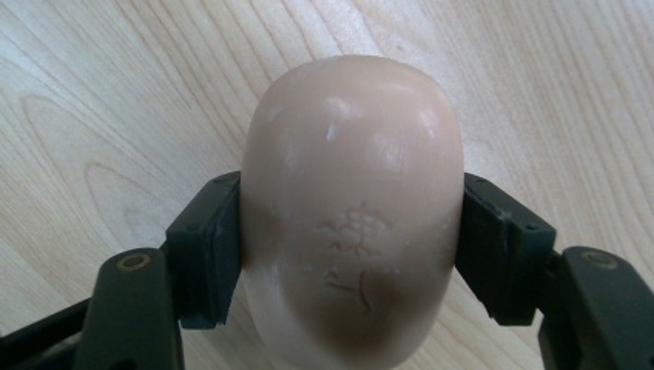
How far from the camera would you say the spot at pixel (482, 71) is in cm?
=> The depth of the spot at pixel (482, 71) is 12.1 cm.
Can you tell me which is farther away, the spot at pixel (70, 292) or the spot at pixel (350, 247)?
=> Looking at the spot at pixel (70, 292) and the spot at pixel (350, 247), the one further back is the spot at pixel (70, 292).
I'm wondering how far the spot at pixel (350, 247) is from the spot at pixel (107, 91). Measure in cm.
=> Between the spot at pixel (107, 91) and the spot at pixel (350, 247), the distance is 10.3 cm.
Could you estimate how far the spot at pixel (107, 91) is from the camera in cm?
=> Seen from the camera, the spot at pixel (107, 91) lies at a depth of 11.6 cm.
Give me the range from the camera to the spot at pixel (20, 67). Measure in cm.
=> The spot at pixel (20, 67) lies at roughly 11.3 cm from the camera.
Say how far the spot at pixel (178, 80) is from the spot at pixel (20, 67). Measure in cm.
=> The distance from the spot at pixel (178, 80) to the spot at pixel (20, 67) is 5.2 cm.
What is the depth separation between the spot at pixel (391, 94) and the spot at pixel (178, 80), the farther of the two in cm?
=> The distance from the camera to the spot at pixel (178, 80) exceeds that to the spot at pixel (391, 94) by 4.3 cm.
